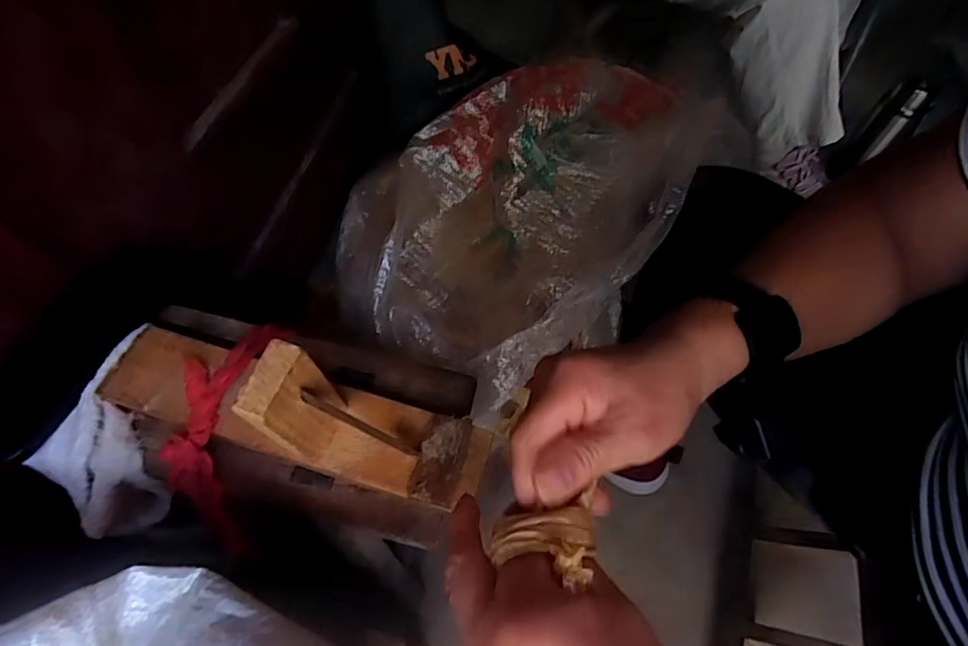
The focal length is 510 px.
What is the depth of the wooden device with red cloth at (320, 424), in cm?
33.4
